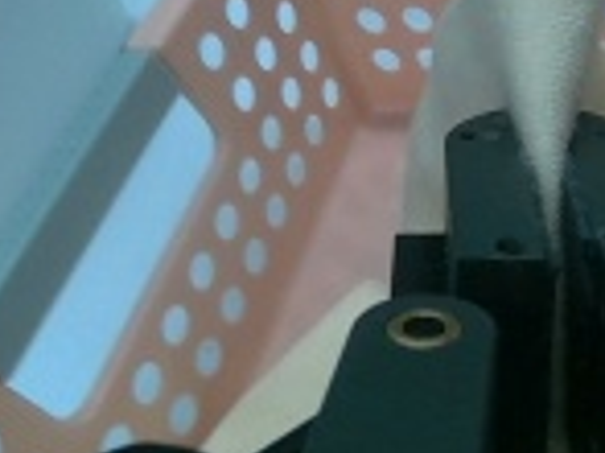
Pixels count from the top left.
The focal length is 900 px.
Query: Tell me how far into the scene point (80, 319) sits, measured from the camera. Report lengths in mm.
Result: Point (80, 319) has a depth from the camera of 291 millimeters.
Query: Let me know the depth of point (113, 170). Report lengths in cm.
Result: The camera sees point (113, 170) at a depth of 20.6 centimeters.
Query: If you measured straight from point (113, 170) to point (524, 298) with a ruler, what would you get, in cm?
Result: Point (113, 170) and point (524, 298) are 14.3 centimeters apart.
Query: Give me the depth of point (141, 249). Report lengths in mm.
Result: The z-distance from the camera to point (141, 249) is 300 millimeters.
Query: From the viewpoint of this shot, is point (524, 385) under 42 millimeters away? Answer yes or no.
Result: No
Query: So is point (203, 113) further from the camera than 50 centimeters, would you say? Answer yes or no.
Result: No
